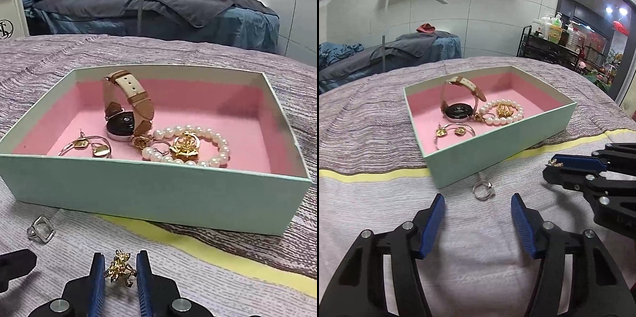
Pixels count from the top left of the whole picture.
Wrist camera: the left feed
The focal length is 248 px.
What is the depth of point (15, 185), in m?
0.17
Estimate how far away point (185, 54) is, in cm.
34.1
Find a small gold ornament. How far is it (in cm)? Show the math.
Pixel: (119, 269)
Endpoints: (117, 282), (130, 253)
Span in the image = √((130 − 117)² + (282 − 253)²) = 32 px
Actual span ≈ 1.7 cm
Depth = focal length × actual span / span in the image = 248 × 1.7 / 32 = 13.2 cm
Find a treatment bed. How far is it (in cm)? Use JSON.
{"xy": [154, 17], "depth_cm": 70.5}
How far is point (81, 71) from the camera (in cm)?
23.9
